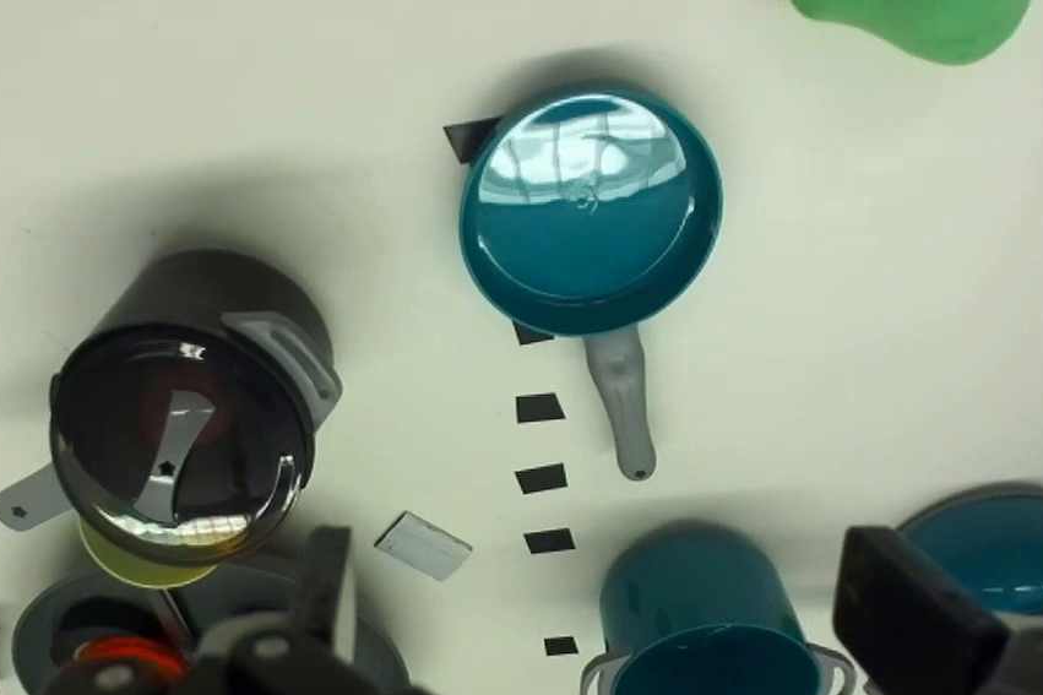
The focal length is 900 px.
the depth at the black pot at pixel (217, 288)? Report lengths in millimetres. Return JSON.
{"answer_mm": 390}

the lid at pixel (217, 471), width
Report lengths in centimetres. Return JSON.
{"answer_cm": 11.5}

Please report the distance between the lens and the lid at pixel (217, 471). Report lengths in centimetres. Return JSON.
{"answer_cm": 40.8}

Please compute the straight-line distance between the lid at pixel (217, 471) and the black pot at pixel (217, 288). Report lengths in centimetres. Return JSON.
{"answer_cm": 8.2}

